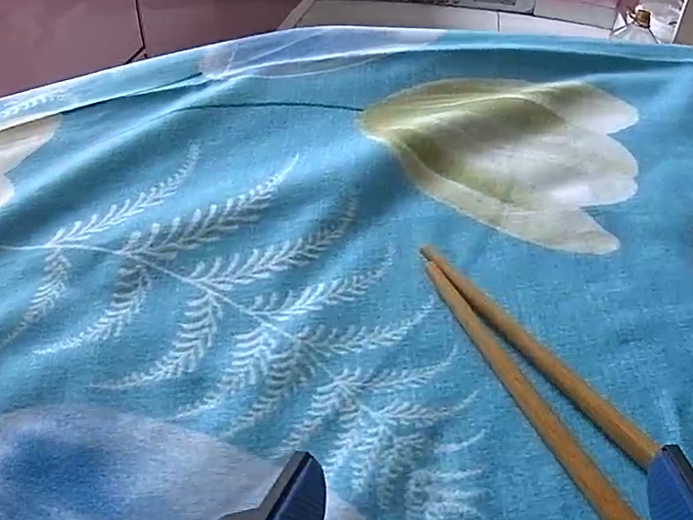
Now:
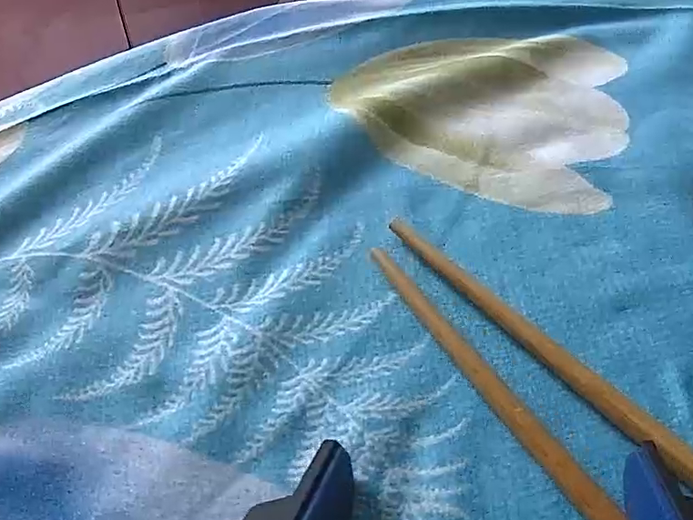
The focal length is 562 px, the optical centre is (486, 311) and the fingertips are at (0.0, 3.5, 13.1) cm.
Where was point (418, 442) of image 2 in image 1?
[441, 448]
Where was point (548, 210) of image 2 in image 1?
[562, 248]
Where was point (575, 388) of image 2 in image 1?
[583, 408]
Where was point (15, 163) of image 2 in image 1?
[48, 153]
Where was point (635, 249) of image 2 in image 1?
[638, 288]
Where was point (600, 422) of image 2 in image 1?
[603, 439]
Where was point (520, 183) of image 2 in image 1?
[537, 221]
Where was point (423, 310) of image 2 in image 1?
[452, 330]
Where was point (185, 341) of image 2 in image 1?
[224, 342]
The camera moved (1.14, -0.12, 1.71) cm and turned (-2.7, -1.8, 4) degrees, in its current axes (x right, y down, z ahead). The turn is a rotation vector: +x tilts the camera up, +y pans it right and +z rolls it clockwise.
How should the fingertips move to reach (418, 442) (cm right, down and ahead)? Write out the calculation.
Match in image 1: (441, 448)
Lens distortion: small
Corrected for the turn = (441, 448) rotated by (2.7, 1.8, -4) degrees = (468, 422)
Parallax in x = 468 - 418 = 50 px
Pixels from centre = 468 - 486 = -18 px
Depth = (focal length · move right - pixels from centre · move ahead) / parallax = (562 · 1.14 - (-18) · 1.71) / 50 = (640.68 - (-30.78)) / 50 = 671.46 / 50 = 13.4 cm
Right of the camera = (x - centre x) · depth / focal length = (418 - 486) · 13.4 / 562 = -1.6 cm
Down from the camera = (y - centre y) · depth / focal length = (442 - 311) · 13.4 / 562 = 3.1 cm
From the fingertips = (right, down, depth) - fingertips = (-1.6, 3.1, 13.4) - (0.0, 3.5, 13.1) = (-1.6, -0.4, 0.3) cm
Between the fingers? yes
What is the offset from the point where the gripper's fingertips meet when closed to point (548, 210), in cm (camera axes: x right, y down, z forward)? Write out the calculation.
Match in image 1: (562, 248)
Lens distortion: small
Corrected for the turn = (562, 248) rotated by (2.7, 1.8, -4) degrees = (575, 215)
Parallax in x = 575 - 548 = 27 px
Pixels from centre = 575 - 486 = 89 px
Depth = (focal length · move right - pixels from centre · move ahead) / parallax = (562 · 1.14 - 89 · 1.71) / 27 = (640.68 - 152.19) / 27 = 488.49 / 27 = 18.1 cm
Right of the camera = (x - centre x) · depth / focal length = (548 - 486) · 18.1 / 562 = 2.0 cm
Down from the camera = (y - centre y) · depth / focal length = (210 - 311) · 18.1 / 562 = -3.3 cm
From the fingertips = (right, down, depth) - fingertips = (2.0, -3.3, 18.1) - (0.0, 3.5, 13.1) = (2.0, -6.8, 5.0) cm
Between the fingers? no
